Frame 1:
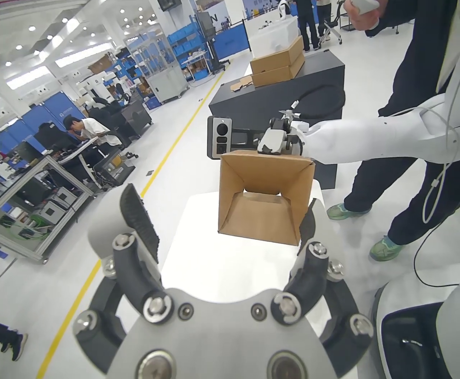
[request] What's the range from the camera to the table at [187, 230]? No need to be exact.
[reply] 0.74 meters.
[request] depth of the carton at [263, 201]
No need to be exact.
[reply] 0.18 meters.
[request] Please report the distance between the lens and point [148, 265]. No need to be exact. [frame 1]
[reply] 0.08 meters.
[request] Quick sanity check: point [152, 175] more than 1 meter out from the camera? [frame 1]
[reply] Yes.
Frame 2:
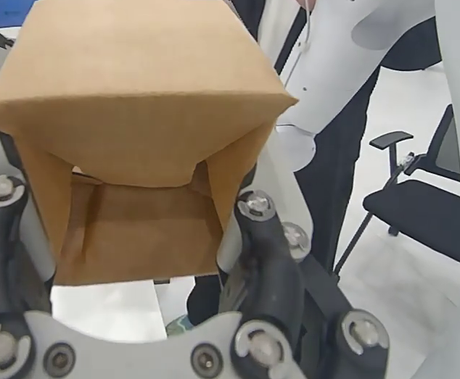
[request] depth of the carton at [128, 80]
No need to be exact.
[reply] 0.08 meters.
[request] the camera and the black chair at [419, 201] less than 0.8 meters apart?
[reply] No.
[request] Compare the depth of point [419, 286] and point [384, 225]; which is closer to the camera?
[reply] Point [419, 286].
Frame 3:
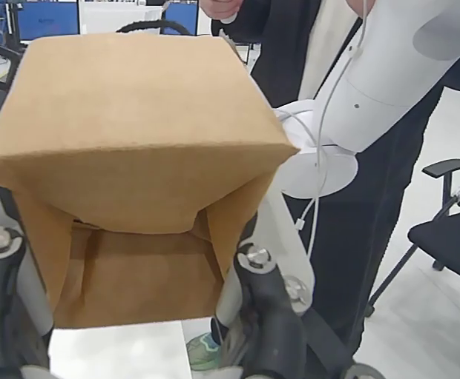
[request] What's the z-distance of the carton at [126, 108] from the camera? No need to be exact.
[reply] 0.09 meters.
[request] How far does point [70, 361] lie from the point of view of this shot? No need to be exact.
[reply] 0.49 meters.
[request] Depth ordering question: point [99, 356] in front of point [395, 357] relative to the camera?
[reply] Yes.
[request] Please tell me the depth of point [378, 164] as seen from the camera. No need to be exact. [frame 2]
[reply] 2.73 meters.
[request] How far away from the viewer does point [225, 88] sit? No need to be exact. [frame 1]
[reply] 1.16 meters.
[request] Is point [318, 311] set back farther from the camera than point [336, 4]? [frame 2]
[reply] No.
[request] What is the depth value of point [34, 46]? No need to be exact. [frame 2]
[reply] 0.09 meters.
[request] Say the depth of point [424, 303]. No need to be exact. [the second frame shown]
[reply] 1.74 meters.
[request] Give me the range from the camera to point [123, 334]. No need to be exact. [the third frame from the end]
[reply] 0.06 meters.
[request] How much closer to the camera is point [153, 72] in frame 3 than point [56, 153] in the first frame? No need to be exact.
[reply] 2.30 meters.
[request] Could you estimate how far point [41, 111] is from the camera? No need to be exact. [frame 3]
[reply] 0.09 meters.
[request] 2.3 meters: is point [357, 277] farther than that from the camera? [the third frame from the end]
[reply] No.
